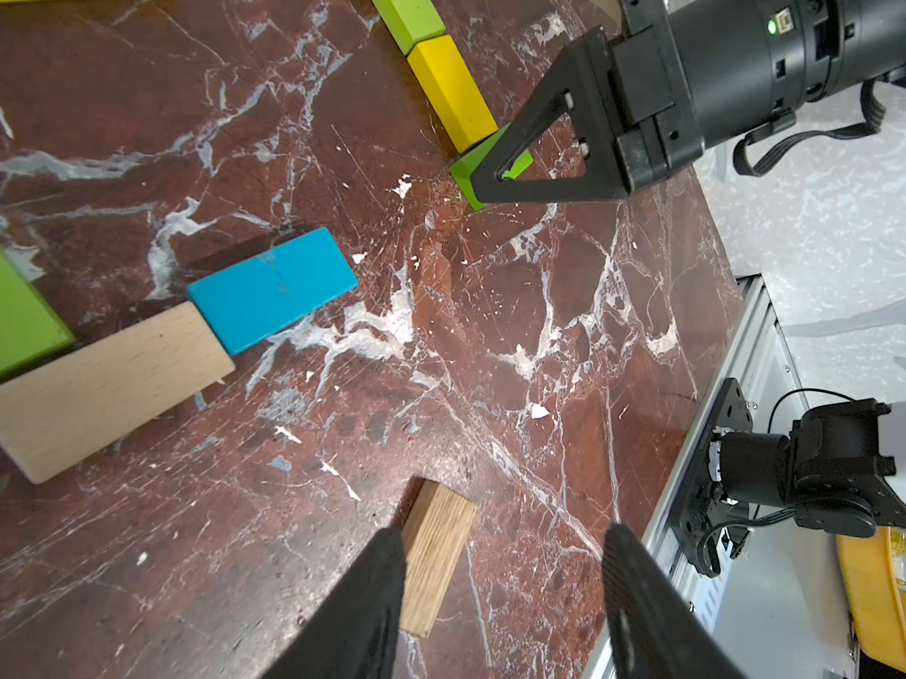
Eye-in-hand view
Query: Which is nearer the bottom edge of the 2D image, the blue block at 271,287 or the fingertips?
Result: the fingertips
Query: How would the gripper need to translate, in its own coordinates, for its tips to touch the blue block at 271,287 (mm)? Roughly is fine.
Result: 97 mm left; 23 mm up; 94 mm forward
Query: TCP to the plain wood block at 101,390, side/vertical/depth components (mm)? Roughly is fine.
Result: 132 mm left; 9 mm up; 46 mm forward
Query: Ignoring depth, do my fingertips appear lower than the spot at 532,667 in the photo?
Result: no
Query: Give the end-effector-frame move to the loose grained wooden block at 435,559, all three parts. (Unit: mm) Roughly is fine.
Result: 34 mm left; 101 mm down; 65 mm forward
